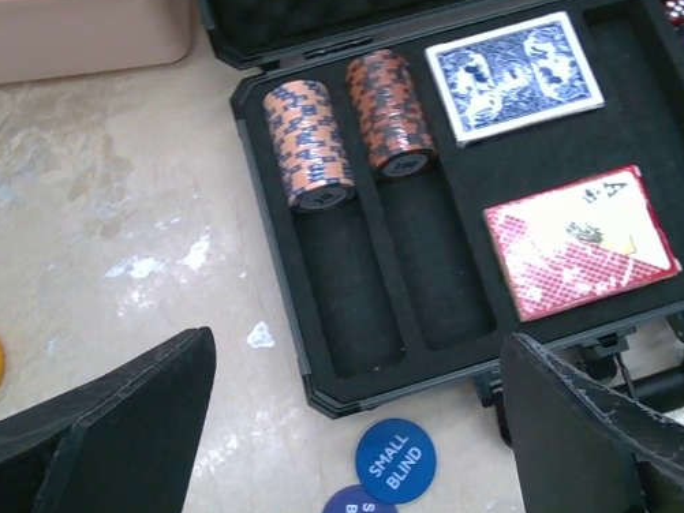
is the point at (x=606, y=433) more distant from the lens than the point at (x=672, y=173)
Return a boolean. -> false
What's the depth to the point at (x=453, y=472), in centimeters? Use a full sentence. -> Along the camera's viewing axis, the point at (x=453, y=472) is 35.1 cm out.
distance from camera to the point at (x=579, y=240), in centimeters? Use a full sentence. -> The point at (x=579, y=240) appears at a camera distance of 31.3 cm.
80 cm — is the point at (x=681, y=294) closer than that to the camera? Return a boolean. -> true
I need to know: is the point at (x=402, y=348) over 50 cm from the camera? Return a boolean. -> false
